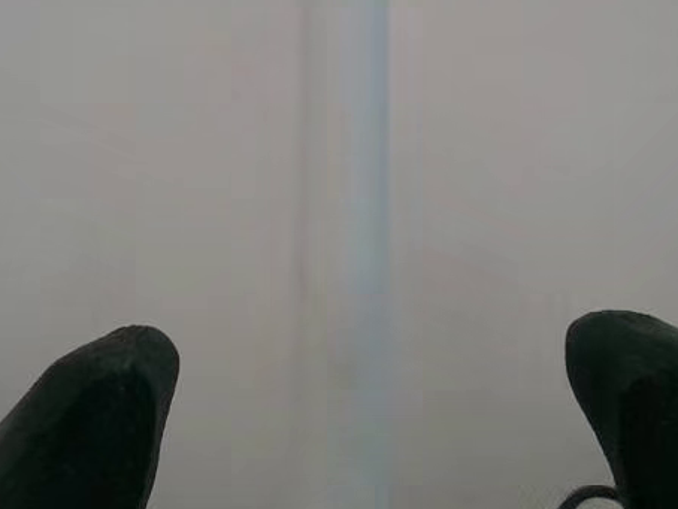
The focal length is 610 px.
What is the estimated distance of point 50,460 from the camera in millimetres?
64

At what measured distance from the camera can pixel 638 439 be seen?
78mm

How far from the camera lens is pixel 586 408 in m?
0.094

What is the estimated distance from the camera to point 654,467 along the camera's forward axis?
7.5cm

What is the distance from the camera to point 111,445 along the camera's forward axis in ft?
0.238

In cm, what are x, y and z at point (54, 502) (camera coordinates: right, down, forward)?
(-3.0, 2.6, 6.2)

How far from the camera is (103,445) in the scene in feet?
0.234

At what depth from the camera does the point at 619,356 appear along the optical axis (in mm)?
86

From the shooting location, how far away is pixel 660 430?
0.243 ft

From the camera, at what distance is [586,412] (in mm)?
95
